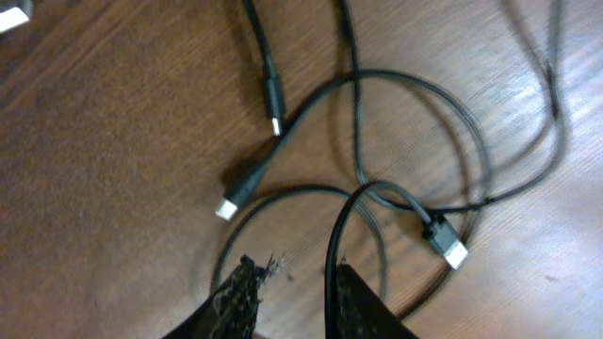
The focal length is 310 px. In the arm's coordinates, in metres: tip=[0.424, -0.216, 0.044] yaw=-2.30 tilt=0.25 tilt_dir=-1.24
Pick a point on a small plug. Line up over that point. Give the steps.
Small plug: pixel (440, 234)
Where the gripper would land: (286, 214)
Error right in the picture ≈ 0.078 m
Error up in the picture ≈ -0.012 m
Picture right, in the arm's axes = (cos(yaw), sin(yaw)) = (cos(-2.30), sin(-2.30)) = (-0.666, -0.746)
Picture up, in the arm's axes = (-sin(yaw), cos(yaw)) = (0.746, -0.666)
Move = error right × picture right + error up × picture up = 0.078 × (-0.666, -0.746) + (-0.012) × (0.746, -0.666) = (-0.061, -0.050) m
Target = tip + move = (0.424, -0.216) + (-0.061, -0.050) = (0.363, -0.266) m
Distance to move = √((-0.061)² + (-0.050)²) = 0.079 m
Lined up already (within 0.02 m)? 0.079 ≥ 0.02, so no
